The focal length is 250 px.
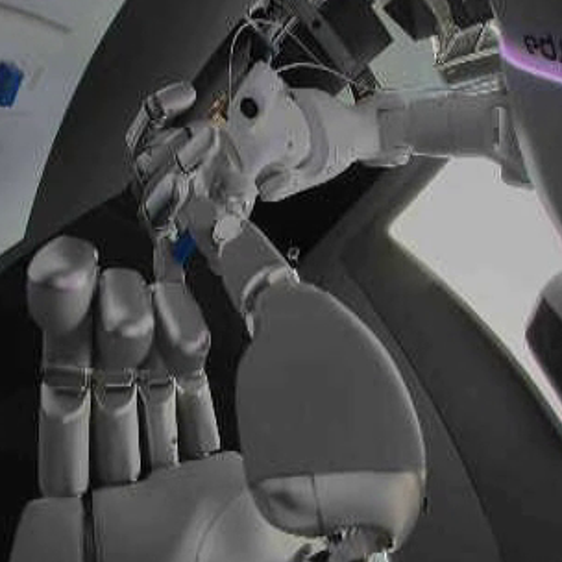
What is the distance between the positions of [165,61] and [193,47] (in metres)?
0.090

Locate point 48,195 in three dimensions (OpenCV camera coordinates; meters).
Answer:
(-0.313, -0.109, 0.241)

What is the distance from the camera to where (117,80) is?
24.6 centimetres

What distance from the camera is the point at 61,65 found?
133 millimetres

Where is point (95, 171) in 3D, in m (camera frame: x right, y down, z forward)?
(-0.325, -0.173, 0.356)

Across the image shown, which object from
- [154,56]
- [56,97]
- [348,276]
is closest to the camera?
[56,97]

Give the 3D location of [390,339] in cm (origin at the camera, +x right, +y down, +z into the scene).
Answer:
(91.1, 35.6, 196.9)

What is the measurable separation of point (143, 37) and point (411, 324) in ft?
6.872

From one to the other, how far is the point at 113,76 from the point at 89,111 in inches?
1.89

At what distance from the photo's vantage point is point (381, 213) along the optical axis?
2646 millimetres

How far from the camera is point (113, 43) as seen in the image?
189 mm

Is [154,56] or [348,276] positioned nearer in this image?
[154,56]

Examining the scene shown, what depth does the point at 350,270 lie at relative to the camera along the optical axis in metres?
2.685

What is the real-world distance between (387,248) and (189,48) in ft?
7.676

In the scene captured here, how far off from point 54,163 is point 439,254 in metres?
2.283

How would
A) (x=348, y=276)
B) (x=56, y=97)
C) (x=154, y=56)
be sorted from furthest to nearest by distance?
1. (x=348, y=276)
2. (x=154, y=56)
3. (x=56, y=97)

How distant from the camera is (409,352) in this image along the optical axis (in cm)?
179.1

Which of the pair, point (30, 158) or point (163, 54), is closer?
point (30, 158)

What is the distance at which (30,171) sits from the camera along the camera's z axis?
171 millimetres

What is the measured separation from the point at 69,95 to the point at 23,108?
2.61 inches

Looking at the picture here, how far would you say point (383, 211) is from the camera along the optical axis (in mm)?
2634

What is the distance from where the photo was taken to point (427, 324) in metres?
1.771
